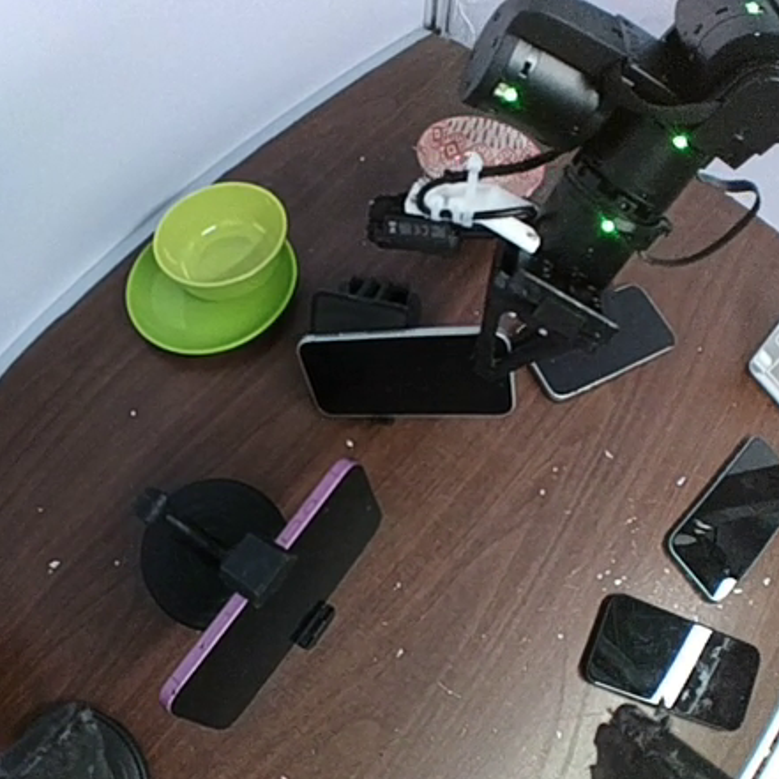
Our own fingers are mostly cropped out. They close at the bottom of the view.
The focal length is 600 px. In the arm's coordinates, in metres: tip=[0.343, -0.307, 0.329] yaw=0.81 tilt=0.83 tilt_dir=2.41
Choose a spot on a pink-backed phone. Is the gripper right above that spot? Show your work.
Pink-backed phone: pixel (341, 467)
Going straight down, the gripper lands at: (363, 700)
Gap right in the image ≈ -0.009 m
Gap up in the image ≈ 0.109 m
Image right, in the arm's axes = (cos(yaw), sin(yaw)) = (cos(0.81), sin(0.81)) = (0.689, 0.724)
Image up, in the arm's axes = (-sin(yaw), cos(yaw)) = (-0.724, 0.689)
Move = gap right · image right + gap up · image up = -0.009 · (0.689, 0.724) + 0.109 · (-0.724, 0.689) = (-0.085, 0.069) m
Goal = tip + move = (0.343, -0.307) + (-0.085, 0.069) = (0.258, -0.238) m
Distance to move = √((-0.085)² + 0.069²) = 0.109 m
Lined up (within 0.02 m)? 0.109 ≥ 0.02, so no
